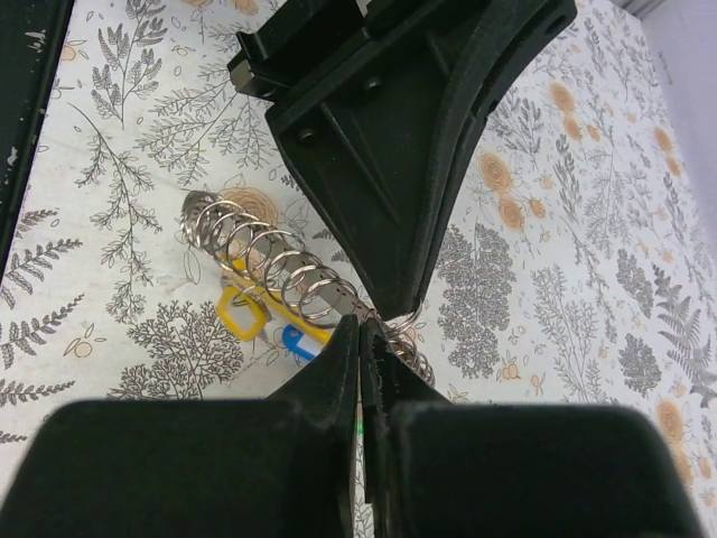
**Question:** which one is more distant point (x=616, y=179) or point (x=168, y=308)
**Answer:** point (x=616, y=179)

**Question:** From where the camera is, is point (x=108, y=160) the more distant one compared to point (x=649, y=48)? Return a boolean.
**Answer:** false

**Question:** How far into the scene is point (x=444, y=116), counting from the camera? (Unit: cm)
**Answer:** 12.8

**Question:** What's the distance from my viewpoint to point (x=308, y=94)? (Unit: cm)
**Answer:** 14.2

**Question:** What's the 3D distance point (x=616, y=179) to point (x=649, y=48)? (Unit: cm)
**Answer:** 32.7

